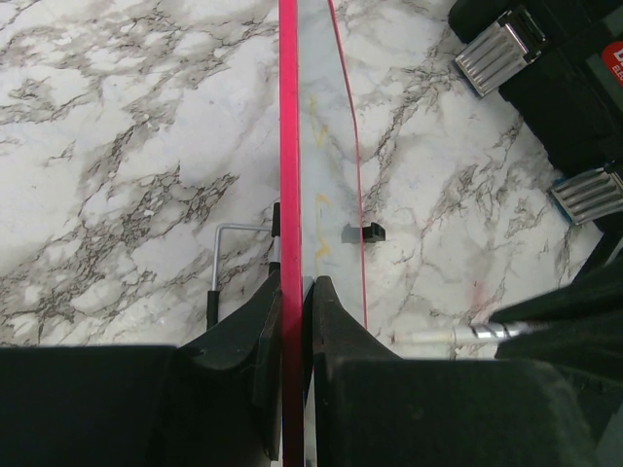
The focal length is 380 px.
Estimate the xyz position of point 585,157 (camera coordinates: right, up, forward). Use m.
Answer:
(0.348, 0.104, 0.483)

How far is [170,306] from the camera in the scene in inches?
13.43

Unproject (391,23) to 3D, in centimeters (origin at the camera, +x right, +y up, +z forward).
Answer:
(10.0, 27.6, 48.6)

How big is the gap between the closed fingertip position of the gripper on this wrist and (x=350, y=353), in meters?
0.075

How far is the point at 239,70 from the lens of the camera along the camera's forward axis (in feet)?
1.329

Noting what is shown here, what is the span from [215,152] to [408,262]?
239mm

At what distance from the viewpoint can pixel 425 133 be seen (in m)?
0.472

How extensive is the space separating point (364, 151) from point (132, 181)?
0.808 ft

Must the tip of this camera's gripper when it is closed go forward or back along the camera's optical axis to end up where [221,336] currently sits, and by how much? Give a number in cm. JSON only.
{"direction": "back", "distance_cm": 6.3}

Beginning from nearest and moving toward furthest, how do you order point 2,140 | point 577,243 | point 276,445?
1. point 276,445
2. point 2,140
3. point 577,243

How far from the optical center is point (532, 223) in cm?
50.4

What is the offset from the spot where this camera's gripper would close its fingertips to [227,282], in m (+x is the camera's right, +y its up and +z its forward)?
(-0.076, -0.023, 0.212)

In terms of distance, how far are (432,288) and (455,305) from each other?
3.5 centimetres

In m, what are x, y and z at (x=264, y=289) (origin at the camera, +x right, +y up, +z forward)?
(-0.016, -0.017, 0.124)

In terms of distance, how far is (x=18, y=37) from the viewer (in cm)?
34.0

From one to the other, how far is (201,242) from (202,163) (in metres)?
0.078

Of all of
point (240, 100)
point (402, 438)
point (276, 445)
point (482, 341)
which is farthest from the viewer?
point (240, 100)

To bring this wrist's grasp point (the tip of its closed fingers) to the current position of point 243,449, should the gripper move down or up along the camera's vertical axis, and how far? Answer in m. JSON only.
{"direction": "down", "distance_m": 0.022}

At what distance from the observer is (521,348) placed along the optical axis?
17.6 cm

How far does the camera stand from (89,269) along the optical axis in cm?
32.5

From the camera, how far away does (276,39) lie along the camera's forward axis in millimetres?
427

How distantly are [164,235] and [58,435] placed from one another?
13.41 inches

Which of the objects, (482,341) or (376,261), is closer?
(482,341)

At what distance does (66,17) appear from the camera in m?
0.357

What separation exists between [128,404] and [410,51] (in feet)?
1.774

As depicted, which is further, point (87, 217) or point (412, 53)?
point (412, 53)

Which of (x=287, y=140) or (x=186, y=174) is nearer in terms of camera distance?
(x=287, y=140)
